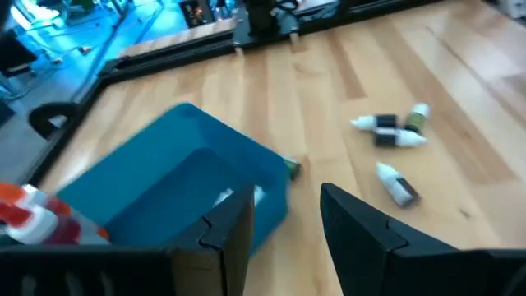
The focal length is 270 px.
Using the white cap at <409, 139> as the anchor, which vertical direction in the image is the bottle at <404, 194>? Choose up or down.
(1) down (2) up
1

Would the robot find the bottle too wide for its fingers, which open to 1.4 in?
(1) Yes (2) No
2

